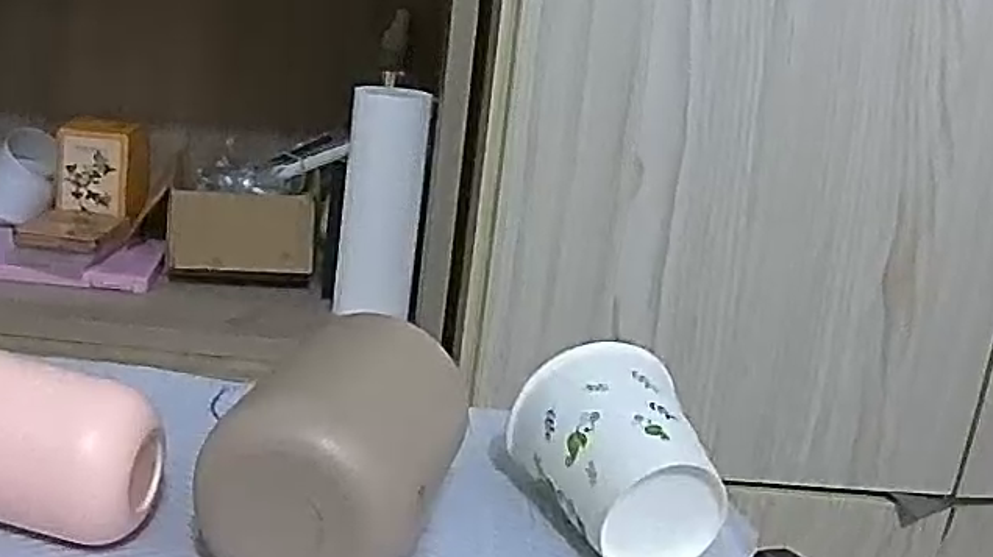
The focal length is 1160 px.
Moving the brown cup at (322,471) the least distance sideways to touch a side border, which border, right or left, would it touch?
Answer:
Left.
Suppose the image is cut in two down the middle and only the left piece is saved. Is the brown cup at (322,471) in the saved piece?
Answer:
Yes.
